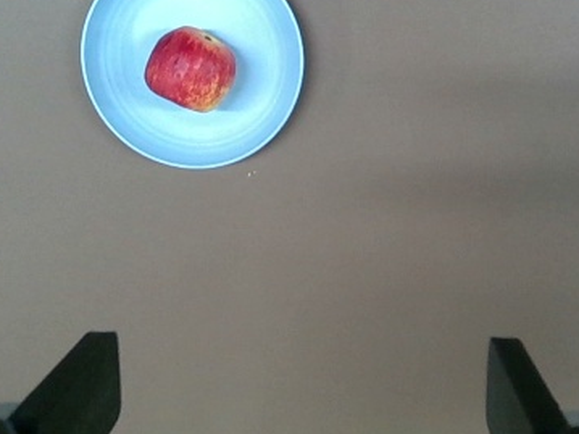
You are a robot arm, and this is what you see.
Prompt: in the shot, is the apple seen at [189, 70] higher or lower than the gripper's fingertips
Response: The apple seen at [189, 70] is higher in the shot.

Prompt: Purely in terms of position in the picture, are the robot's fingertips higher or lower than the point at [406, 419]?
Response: The robot's fingertips are higher in the picture.

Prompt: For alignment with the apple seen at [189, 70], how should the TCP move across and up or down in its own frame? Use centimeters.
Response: It's 11.7 centimeters to the left and 8.7 centimeters up.

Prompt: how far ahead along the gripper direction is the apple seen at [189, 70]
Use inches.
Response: Around 14.0 inches forward.

